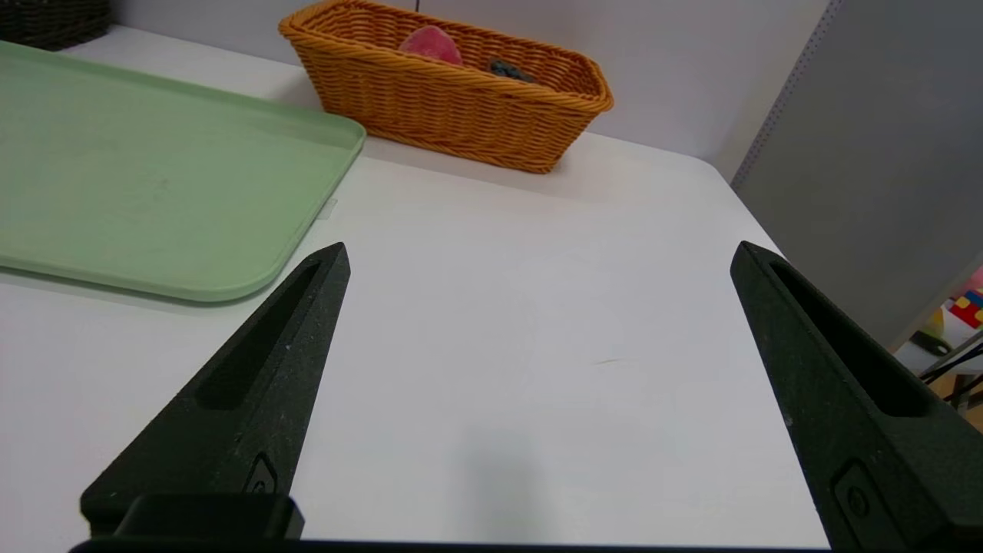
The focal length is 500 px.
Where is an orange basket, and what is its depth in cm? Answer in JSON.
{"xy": [425, 102], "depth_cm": 43.3}
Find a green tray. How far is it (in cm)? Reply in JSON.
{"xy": [169, 175], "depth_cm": 33.9}
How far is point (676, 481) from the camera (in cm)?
23.6
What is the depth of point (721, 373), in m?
0.307
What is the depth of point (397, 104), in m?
0.441
